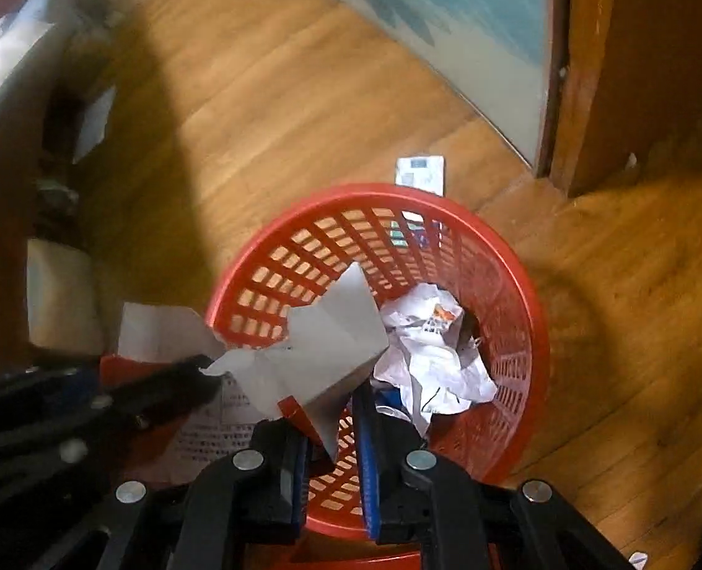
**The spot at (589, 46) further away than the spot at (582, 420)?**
no

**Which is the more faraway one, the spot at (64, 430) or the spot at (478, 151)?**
spot at (478, 151)

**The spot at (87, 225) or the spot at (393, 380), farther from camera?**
spot at (87, 225)

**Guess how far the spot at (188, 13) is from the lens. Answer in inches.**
38.0

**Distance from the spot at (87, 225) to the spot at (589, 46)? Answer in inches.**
44.6

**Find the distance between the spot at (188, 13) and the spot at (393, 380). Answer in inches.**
51.9

